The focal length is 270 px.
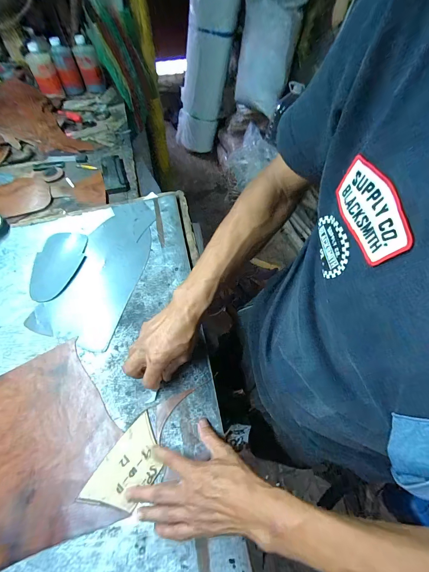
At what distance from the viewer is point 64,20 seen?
3.693 feet

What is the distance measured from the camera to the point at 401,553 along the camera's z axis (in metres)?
0.231

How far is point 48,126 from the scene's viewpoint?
85.0cm

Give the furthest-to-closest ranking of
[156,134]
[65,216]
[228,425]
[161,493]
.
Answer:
[156,134] > [228,425] > [65,216] > [161,493]

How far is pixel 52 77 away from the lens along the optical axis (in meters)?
0.925

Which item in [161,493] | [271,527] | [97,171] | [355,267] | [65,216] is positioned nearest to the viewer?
[355,267]

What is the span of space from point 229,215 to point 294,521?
362 mm

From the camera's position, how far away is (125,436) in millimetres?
398

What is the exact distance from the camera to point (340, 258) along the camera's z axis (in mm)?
239

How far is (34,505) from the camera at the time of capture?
0.361 m

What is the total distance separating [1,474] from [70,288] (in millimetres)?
299

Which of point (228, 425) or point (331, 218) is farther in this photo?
point (228, 425)

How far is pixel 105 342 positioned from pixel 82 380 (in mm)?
69

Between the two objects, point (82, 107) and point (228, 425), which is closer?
point (82, 107)

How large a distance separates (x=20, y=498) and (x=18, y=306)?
1.013 feet

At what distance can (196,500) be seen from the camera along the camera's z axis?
1.037 feet

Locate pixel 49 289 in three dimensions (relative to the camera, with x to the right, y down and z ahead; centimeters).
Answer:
(-32.5, 0.7, 53.6)

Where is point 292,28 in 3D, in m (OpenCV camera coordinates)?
(0.430, -1.420, 1.504)

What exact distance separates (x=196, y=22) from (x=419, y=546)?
216.6 centimetres

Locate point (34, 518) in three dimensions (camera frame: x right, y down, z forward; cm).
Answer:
(-23.5, 30.2, 35.5)

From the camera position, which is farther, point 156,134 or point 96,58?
point 156,134

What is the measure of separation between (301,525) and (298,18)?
6.919 ft

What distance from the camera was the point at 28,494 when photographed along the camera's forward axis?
1.203 ft
